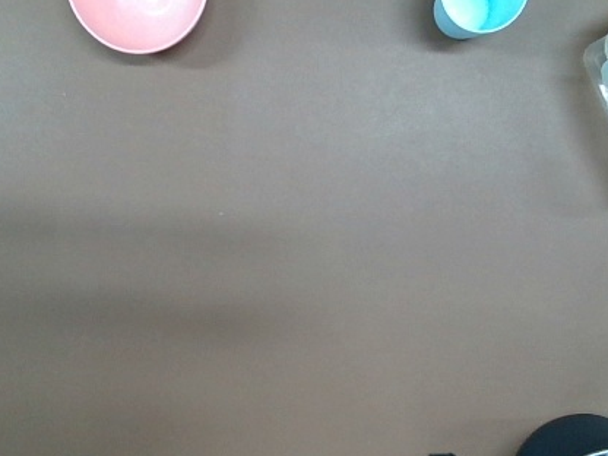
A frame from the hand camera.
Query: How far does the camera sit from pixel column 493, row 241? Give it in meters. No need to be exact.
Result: 0.61 m
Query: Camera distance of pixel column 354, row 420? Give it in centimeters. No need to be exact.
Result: 64 cm
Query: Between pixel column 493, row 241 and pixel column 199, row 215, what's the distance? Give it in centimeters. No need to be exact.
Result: 32 cm
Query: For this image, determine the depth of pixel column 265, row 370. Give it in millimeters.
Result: 632 mm
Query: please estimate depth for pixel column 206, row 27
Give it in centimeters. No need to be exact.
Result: 58 cm
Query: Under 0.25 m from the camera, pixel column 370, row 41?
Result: no
